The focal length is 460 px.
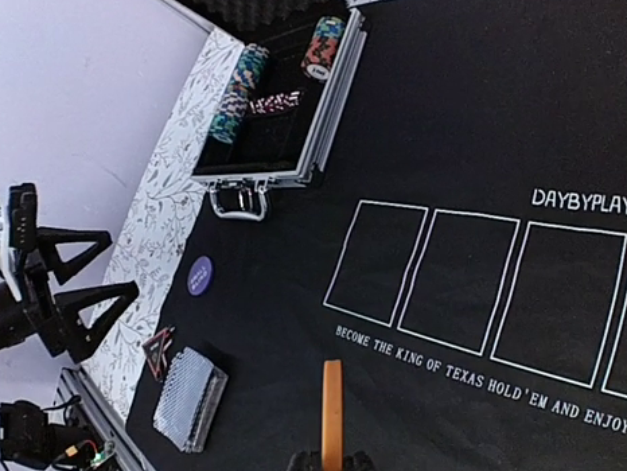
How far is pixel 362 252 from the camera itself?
37.6cm

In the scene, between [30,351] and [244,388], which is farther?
[30,351]

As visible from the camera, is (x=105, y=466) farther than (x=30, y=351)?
No

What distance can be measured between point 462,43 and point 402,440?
33.6 centimetres

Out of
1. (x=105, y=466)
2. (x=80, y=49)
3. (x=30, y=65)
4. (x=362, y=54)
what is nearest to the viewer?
(x=362, y=54)

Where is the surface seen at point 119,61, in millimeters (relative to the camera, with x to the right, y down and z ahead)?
(-362, -322, 759)

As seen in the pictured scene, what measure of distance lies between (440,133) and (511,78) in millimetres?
76

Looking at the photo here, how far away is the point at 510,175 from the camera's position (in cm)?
30.6

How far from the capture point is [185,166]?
0.66 meters

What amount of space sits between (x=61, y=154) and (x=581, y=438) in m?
0.82

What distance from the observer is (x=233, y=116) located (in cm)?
54.4

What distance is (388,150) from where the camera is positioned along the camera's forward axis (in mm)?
396

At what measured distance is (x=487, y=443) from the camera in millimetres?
252

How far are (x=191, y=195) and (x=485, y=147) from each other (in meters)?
0.41

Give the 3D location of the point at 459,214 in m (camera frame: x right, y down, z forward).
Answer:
(0.107, -0.015, 0.325)

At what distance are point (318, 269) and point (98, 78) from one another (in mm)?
606

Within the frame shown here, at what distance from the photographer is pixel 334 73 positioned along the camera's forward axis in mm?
439

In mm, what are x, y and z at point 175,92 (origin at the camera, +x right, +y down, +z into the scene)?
(-272, -281, 846)

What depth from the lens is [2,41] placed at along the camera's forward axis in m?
0.60

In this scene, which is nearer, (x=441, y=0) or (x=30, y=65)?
(x=441, y=0)

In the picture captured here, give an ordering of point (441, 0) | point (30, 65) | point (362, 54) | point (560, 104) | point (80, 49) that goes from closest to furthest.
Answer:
point (560, 104)
point (441, 0)
point (362, 54)
point (30, 65)
point (80, 49)

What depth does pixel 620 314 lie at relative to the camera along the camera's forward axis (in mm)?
224

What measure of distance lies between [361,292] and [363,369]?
0.203 ft
